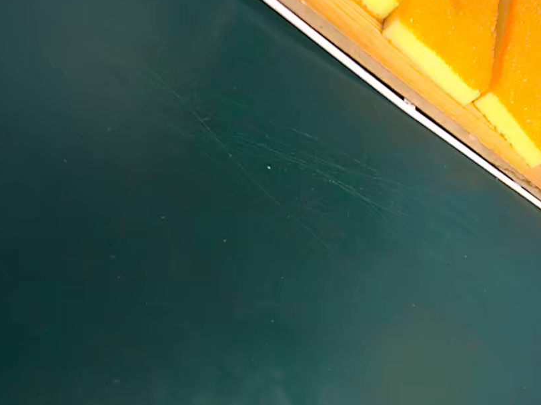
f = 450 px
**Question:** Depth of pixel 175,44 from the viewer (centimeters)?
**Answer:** About 20.5 cm from the camera.

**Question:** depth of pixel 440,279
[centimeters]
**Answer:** 24.6 cm, roughly.

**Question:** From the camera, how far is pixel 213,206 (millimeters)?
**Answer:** 196 mm from the camera.

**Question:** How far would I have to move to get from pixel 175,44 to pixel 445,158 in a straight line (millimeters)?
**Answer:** It comes to 164 mm.

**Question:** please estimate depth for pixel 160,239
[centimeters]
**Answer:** Depth: 18.4 cm.

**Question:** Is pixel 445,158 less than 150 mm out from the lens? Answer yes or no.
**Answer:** no

